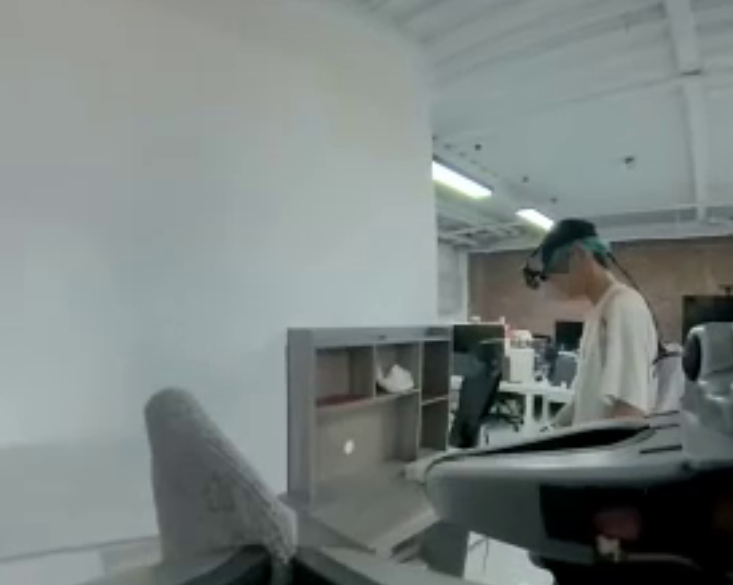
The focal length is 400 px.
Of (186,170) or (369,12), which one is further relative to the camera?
(369,12)

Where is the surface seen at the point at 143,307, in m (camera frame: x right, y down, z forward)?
(-0.614, 0.030, 1.019)

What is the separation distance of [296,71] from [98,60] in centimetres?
79.6

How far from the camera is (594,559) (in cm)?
13.0

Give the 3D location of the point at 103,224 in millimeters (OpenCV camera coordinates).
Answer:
(-692, -204, 947)

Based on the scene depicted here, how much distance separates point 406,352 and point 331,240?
2.039 ft

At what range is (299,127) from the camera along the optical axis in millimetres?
1532

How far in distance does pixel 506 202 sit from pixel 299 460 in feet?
14.124

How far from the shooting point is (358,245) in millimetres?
1748

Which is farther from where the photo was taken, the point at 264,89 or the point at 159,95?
the point at 264,89

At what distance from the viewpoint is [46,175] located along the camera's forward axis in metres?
0.834

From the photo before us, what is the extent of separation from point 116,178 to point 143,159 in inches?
4.13

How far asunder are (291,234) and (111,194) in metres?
0.648

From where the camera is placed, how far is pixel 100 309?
923 mm

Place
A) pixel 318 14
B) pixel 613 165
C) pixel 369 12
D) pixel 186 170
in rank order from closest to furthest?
pixel 186 170 → pixel 318 14 → pixel 369 12 → pixel 613 165

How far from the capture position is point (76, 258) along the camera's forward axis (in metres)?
0.883

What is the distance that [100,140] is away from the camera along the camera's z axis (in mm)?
950

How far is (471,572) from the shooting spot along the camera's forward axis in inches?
63.79

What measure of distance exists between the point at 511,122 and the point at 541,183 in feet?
5.153

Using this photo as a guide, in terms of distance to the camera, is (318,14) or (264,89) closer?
(264,89)

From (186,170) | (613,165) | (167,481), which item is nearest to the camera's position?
(167,481)

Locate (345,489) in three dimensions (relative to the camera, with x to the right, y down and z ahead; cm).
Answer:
(-6.2, 73.9, 142.0)

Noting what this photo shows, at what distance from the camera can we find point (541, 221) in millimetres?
5230
